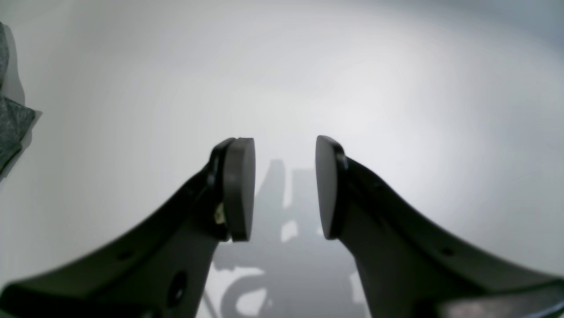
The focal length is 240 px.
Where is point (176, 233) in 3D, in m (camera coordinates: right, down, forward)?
(-0.028, 0.019, 0.063)

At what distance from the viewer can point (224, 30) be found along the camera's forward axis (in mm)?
288

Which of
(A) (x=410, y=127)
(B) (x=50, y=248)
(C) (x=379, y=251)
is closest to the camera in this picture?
(C) (x=379, y=251)

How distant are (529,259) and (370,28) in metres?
0.293

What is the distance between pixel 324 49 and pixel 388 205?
26.0 cm

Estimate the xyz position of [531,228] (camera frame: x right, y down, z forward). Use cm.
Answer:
(24.0, 6.7, 23.0)

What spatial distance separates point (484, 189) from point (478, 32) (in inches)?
8.50

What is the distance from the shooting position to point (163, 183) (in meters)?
0.224

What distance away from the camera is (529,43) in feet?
1.024

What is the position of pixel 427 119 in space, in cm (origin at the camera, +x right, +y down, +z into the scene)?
(15.7, -4.4, 26.3)

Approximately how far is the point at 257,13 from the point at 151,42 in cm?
13.0

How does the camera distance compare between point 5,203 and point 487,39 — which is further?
point 487,39

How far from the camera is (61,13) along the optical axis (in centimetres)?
28.8

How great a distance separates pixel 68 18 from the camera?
11.25 inches

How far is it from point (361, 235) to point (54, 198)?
26.5 centimetres

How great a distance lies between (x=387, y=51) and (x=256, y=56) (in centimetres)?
15.8

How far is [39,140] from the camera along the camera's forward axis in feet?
0.754

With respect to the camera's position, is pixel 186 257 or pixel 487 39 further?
pixel 487 39

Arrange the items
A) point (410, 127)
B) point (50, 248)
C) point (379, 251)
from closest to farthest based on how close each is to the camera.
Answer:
1. point (379, 251)
2. point (50, 248)
3. point (410, 127)

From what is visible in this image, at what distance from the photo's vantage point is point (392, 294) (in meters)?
0.064

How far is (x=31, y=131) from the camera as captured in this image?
23.3 centimetres

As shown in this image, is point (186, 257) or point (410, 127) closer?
point (186, 257)

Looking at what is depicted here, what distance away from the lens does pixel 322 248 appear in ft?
0.700
